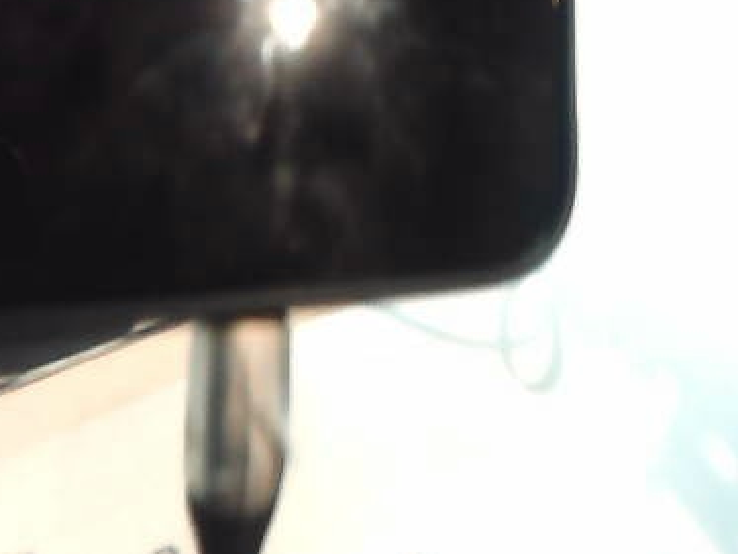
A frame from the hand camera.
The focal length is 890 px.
Which has the larger depth value, point (18, 380) or point (250, 154)? -> Point (18, 380)
Of point (636, 319) and the flat glossy black phone at (169, 22), which lies nearer to the camera? -> The flat glossy black phone at (169, 22)
In this picture, how far from the camera is the charging port at (238, 303), in centimetres? -> ~8.3 cm
depth check: point (316, 460) vs point (32, 391), which is farther -> Point (316, 460)
If I'm looking through this camera, how far away is point (167, 272), in centimetres? -> ~7.9 cm
i need the depth for point (299, 539)
Use centimetres. -> ~19.2 cm
how far is the flat glossy black phone at (169, 22) from the charging port at (238, 303) in real life
Use centimetres. -> ~2.6 cm
